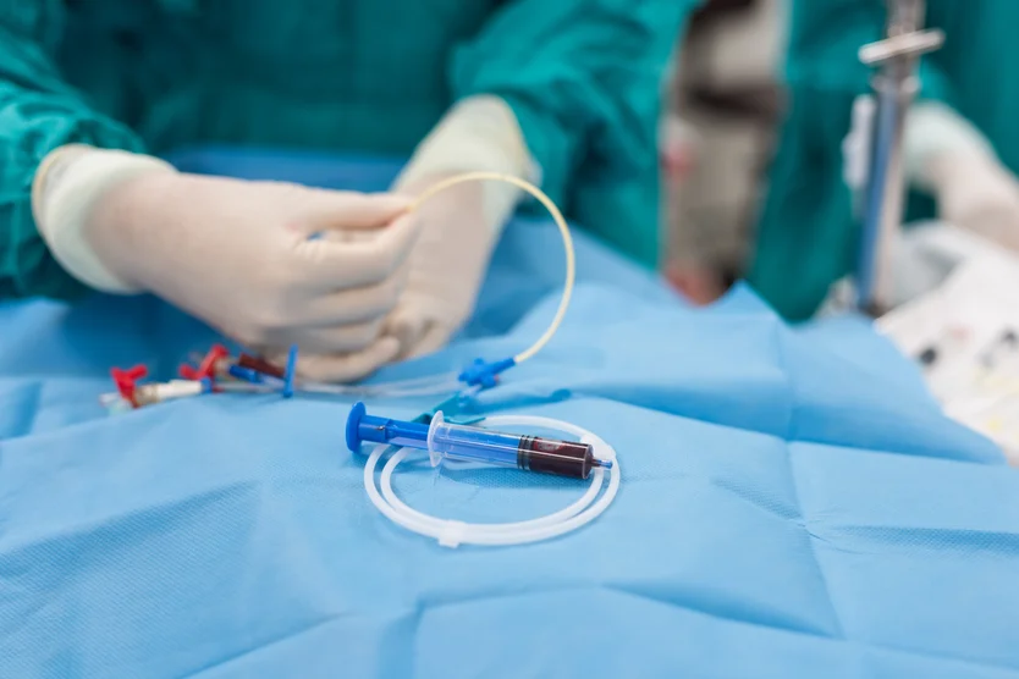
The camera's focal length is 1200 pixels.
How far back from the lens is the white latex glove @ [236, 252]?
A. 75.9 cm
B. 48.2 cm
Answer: B.
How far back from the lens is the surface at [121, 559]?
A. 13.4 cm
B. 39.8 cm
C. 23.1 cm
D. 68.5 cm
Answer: B.
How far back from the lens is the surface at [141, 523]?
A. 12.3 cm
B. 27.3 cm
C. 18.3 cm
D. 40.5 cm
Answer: D.
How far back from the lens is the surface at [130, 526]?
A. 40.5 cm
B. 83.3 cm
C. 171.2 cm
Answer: A.
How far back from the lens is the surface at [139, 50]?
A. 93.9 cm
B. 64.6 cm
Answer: B.
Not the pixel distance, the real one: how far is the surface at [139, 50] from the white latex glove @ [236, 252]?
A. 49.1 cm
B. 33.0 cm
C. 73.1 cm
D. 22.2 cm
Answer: D.
